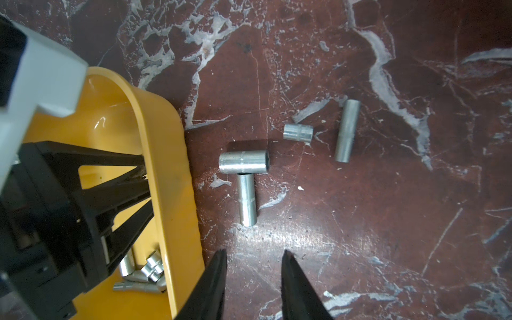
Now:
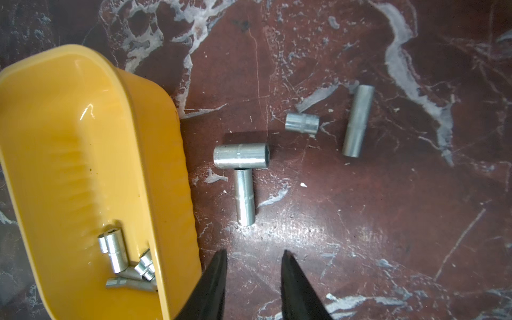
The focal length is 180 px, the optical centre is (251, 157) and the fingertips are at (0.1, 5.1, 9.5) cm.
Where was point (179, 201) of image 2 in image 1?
[184, 205]
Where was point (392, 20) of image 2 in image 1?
[374, 45]
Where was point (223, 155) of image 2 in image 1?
[228, 161]
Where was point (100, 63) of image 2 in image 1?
[115, 79]
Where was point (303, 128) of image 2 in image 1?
[299, 137]
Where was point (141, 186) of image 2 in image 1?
[153, 191]
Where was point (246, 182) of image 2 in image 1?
[248, 186]
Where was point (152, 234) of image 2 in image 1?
[162, 235]
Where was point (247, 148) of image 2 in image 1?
[250, 155]
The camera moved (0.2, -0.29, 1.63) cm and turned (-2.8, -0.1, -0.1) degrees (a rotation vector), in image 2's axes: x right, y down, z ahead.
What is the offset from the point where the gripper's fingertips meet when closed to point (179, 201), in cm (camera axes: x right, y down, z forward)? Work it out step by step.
In image 1: (184, 205)
Lens distortion: small
With the camera's turn undone = (184, 205) rotated by (2.8, 0.1, 0.1) degrees = (185, 196)
Parallax in x = 185 − 179 = 6 px, too small to triangulate
Depth by eye ≈ 16.1 cm
Right of the camera ≈ -6.5 cm
Down from the camera ≈ 3.7 cm
From the fingertips = (right, down, depth) − fingertips = (-6.5, 3.7, 16.1) − (0.1, 5.1, 9.5) = (-6.6, -1.4, 6.6) cm
Between the fingers? no
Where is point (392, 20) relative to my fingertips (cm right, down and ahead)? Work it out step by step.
In image 1: (374, 45)
Lens distortion: small, but non-square pixels can throw off triangulation
Depth by eye ≈ 12.1 cm
Right of the camera ≈ 9.5 cm
Down from the camera ≈ -8.6 cm
From the fingertips = (right, down, depth) − fingertips = (9.5, -8.6, 12.1) − (0.1, 5.1, 9.5) = (9.4, -13.7, 2.6) cm
Between the fingers? no
